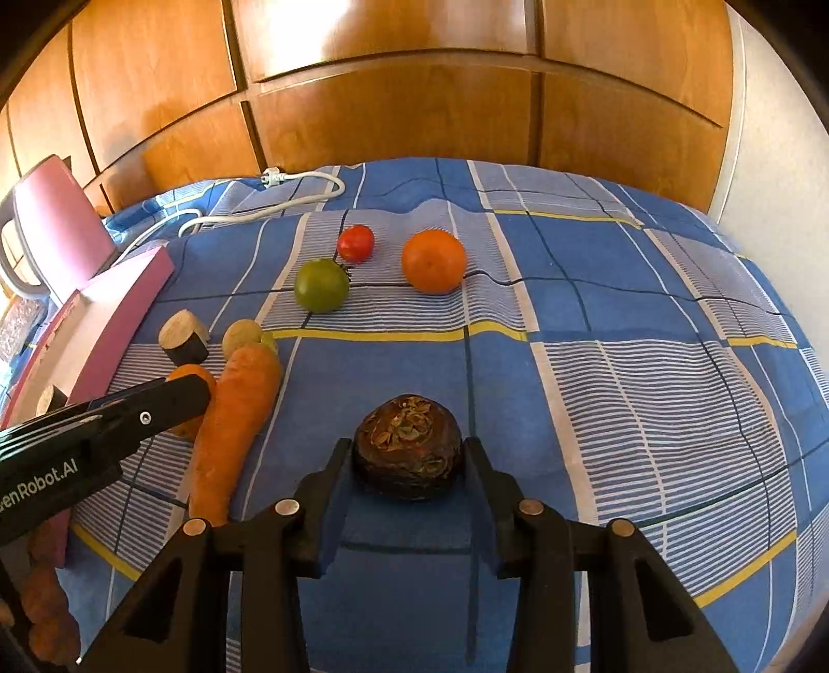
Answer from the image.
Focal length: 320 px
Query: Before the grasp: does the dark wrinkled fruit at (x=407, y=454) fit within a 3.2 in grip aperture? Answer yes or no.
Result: yes
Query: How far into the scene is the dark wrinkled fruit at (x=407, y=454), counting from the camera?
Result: about 4.1 in
